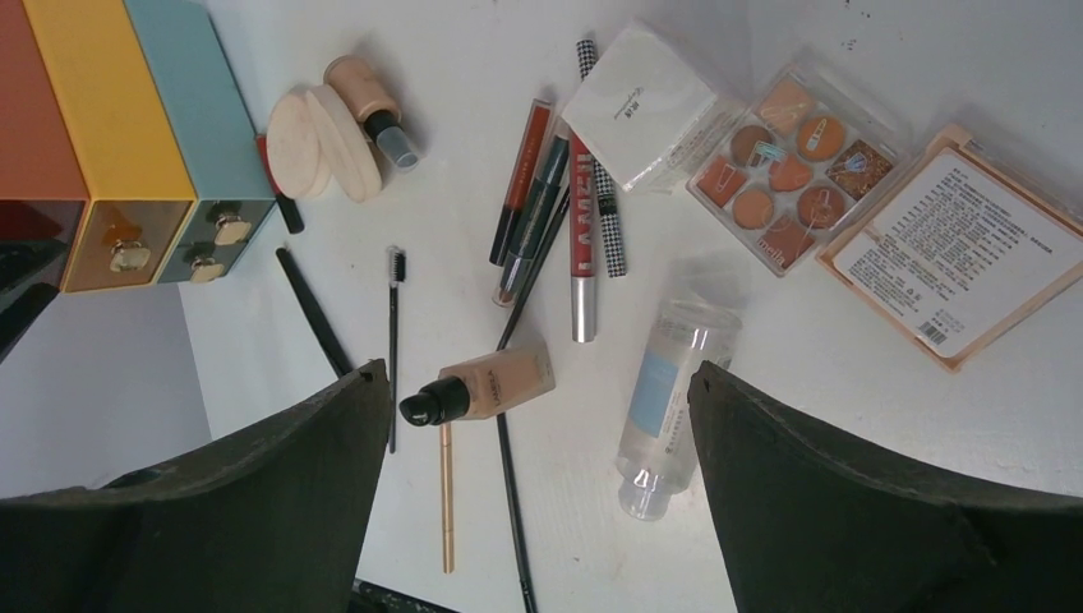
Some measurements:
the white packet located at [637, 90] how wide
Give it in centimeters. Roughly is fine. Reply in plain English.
7 cm, roughly.
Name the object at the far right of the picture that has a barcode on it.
It is a flat, tan-edged case with a white printed label.
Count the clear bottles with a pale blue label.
There is one clear bottle with a pale blue label.
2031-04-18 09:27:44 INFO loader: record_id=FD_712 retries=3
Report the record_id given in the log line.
FD_712
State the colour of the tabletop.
The tabletop is white.
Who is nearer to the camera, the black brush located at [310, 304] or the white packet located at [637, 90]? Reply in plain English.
It looks like the white packet is nearer.
